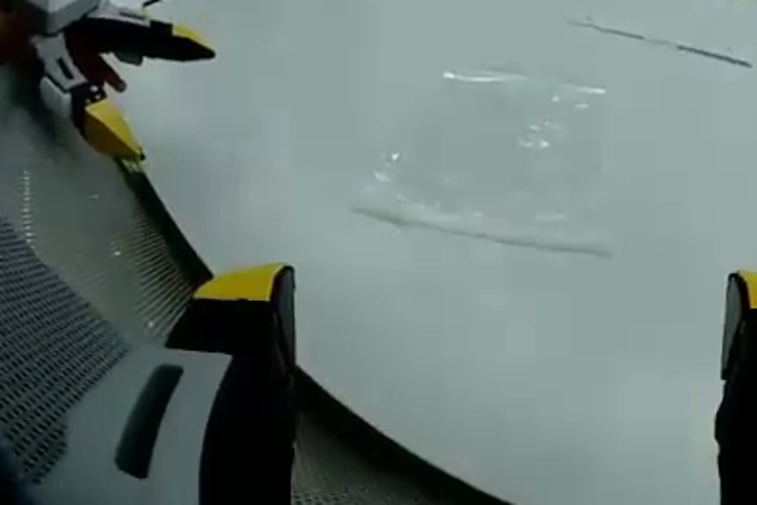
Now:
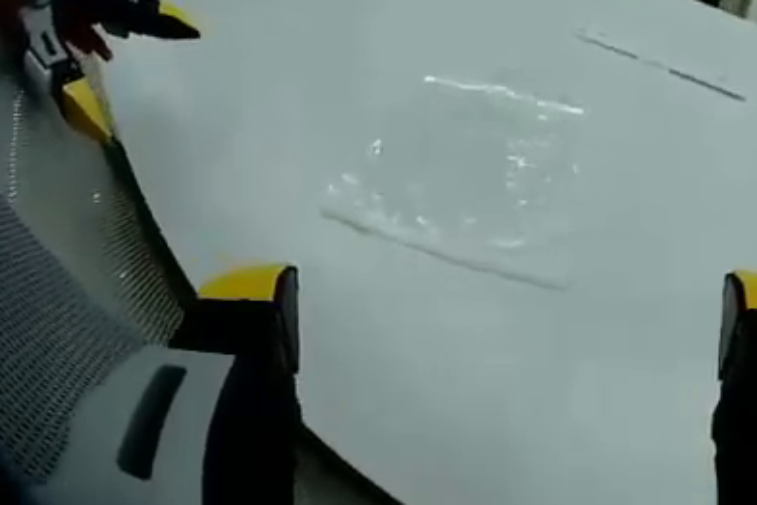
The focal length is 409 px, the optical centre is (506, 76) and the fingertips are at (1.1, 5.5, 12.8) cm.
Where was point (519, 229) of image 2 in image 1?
[551, 205]
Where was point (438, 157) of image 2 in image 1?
[464, 146]
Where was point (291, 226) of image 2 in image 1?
[324, 225]
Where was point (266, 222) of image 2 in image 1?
[300, 223]
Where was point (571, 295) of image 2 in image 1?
[610, 263]
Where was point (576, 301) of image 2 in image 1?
[619, 266]
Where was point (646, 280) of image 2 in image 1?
[684, 239]
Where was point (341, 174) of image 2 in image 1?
[373, 173]
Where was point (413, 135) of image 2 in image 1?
[435, 131]
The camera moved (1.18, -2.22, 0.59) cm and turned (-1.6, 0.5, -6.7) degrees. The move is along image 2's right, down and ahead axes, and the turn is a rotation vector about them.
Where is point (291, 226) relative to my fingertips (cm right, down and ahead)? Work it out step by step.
Same point in image 1: (324, 225)
Lens distortion: too large to triangulate
Depth ~ 22.9 cm
Right of the camera ~ -14.1 cm
Down from the camera ~ 9.8 cm
From the fingertips = (right, down, depth) - fingertips = (-14.1, 9.8, 22.9) - (1.1, 5.5, 12.8) = (-15.2, 4.3, 10.1) cm
Between the fingers? no
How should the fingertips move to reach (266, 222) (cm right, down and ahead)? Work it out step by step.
Same point in image 1: (300, 223)
Lens distortion: too large to triangulate
Depth ~ 22.5 cm
Right of the camera ~ -15.9 cm
Down from the camera ~ 9.7 cm
From the fingertips = (right, down, depth) - fingertips = (-15.9, 9.7, 22.5) - (1.1, 5.5, 12.8) = (-17.0, 4.2, 9.7) cm
Between the fingers? no
